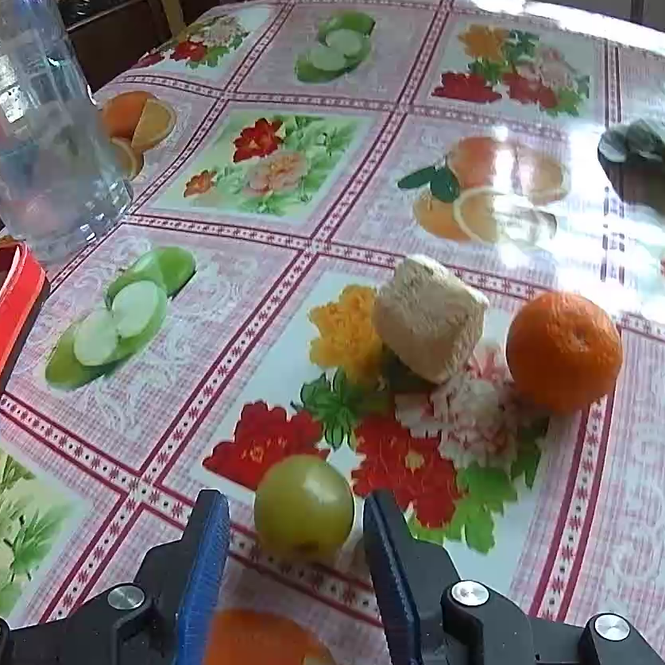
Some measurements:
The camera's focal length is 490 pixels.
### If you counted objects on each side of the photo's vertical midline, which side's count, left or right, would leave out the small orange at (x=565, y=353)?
left

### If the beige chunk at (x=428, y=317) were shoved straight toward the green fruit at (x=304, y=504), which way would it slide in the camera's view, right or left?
left

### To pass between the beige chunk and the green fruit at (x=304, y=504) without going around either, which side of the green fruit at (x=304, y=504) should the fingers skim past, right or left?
right

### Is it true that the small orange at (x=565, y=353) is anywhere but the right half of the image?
no

